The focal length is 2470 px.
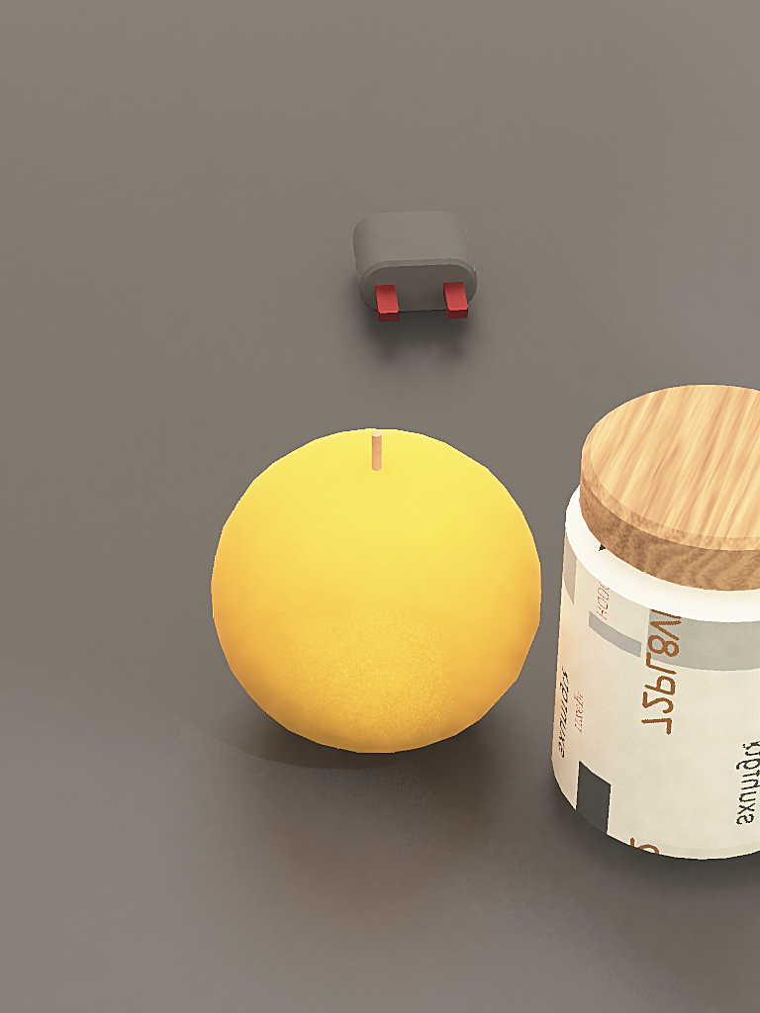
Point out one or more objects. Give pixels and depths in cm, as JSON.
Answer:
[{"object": "plug", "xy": [415, 263], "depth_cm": 78.7}]

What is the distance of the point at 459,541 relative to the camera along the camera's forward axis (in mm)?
590

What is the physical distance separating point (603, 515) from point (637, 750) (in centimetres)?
6.1

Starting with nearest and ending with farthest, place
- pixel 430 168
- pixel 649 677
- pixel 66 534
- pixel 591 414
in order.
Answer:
1. pixel 649 677
2. pixel 66 534
3. pixel 591 414
4. pixel 430 168

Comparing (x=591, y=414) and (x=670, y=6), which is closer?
(x=591, y=414)

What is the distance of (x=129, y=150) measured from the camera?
34.83 inches

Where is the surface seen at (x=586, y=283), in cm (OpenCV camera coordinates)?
(6.8, -7.4, 81.3)

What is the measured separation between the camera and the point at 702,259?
0.826 metres

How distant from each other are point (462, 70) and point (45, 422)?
268 mm

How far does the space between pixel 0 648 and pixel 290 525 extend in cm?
11.3

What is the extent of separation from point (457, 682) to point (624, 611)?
0.180 feet

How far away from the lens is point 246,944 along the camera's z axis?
1.900 ft

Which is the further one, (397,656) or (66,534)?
(66,534)

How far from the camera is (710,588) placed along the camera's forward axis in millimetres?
547

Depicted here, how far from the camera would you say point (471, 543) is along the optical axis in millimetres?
592

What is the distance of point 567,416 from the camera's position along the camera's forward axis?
2.467ft

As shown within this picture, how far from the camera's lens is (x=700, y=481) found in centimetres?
55.7

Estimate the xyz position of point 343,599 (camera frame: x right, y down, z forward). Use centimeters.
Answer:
(-0.9, 2.2, 58.3)
